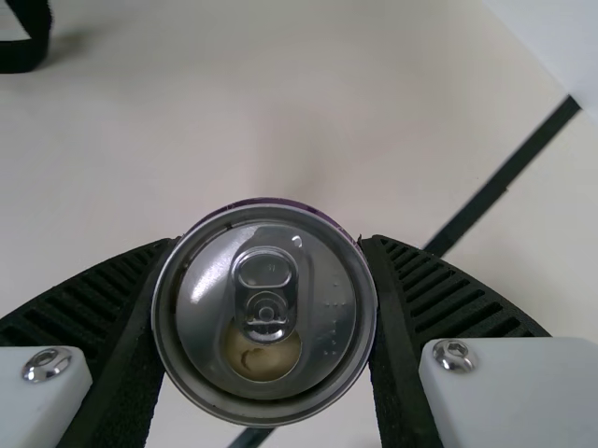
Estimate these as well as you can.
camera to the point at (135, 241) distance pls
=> The point at (135, 241) sits about 11.5 inches away.
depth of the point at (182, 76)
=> Maybe 12.2 inches.
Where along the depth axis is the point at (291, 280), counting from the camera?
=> Roughly 3.4 inches.
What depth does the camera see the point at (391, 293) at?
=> That's 3.5 inches.
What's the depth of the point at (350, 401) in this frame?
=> I'd estimate 11.9 inches.
